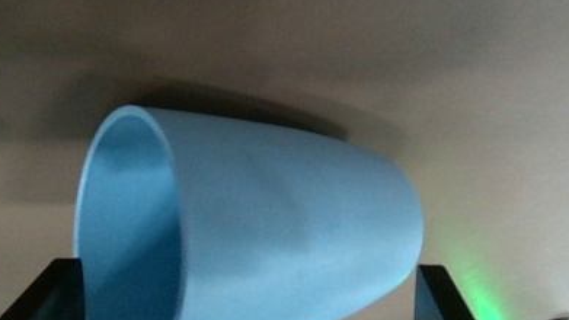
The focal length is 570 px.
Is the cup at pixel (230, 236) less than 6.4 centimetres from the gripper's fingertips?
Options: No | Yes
Yes

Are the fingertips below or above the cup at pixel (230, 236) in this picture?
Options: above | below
below

